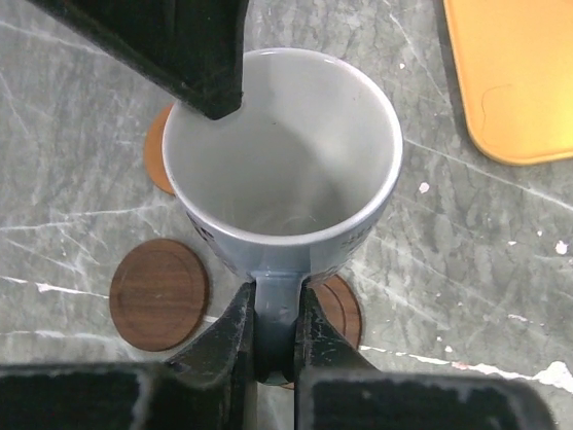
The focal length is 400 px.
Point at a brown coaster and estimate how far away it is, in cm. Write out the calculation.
Position in the image: (158, 292)
Edges: (147, 350), (169, 240)
Span in the image = √((169 - 147)² + (350 - 240)²) = 112 px
True span ≈ 8.9 cm
Depth = focal length · true span / span in the image = 400 · 8.9 / 112 = 31.8 cm
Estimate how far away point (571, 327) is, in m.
0.247
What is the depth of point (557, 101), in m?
0.267
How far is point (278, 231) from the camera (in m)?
0.167
